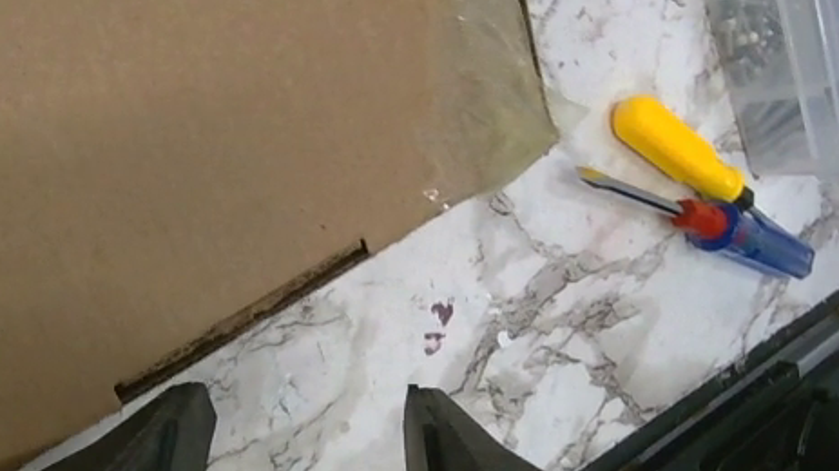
Seen from the wrist camera, the box at pixel (80, 113) is offset from the fingertips by 35 millimetres left.
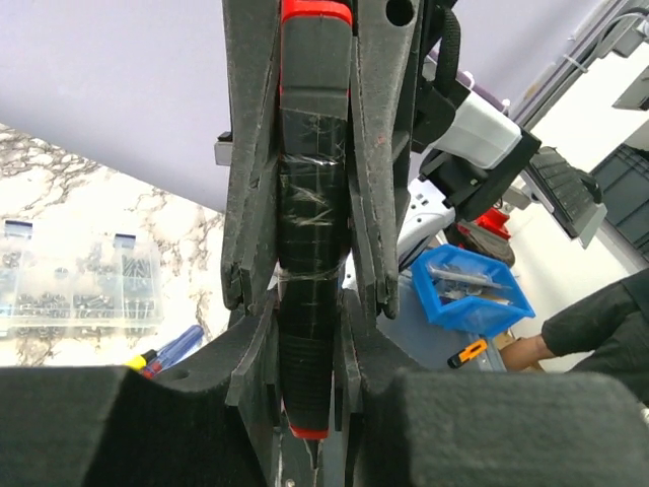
Seen from the wrist camera, the box at pixel (71, 283) is offset from the fingertips by 293 millimetres left.
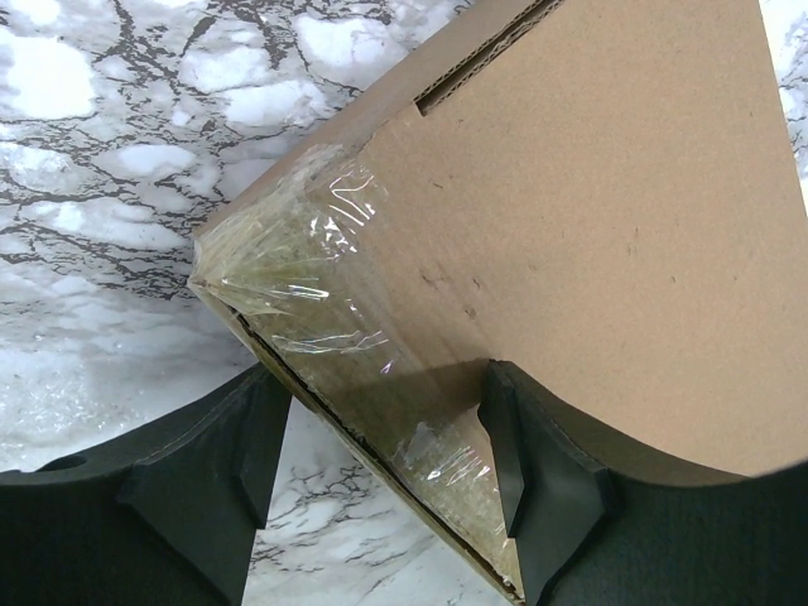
Seen from the wrist camera, the box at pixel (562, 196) is offset from the fingertips by 50 millimetres right.
